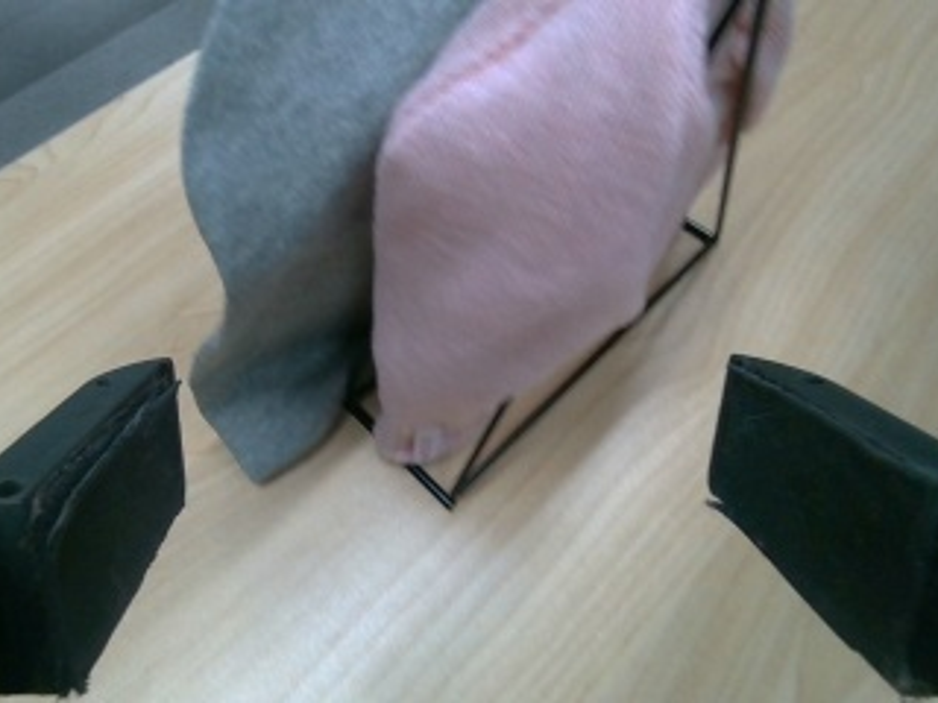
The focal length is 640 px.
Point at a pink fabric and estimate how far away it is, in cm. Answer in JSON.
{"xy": [552, 147], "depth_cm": 14.7}
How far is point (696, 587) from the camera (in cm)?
23.8
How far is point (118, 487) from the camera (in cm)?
7.6
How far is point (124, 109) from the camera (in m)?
0.404
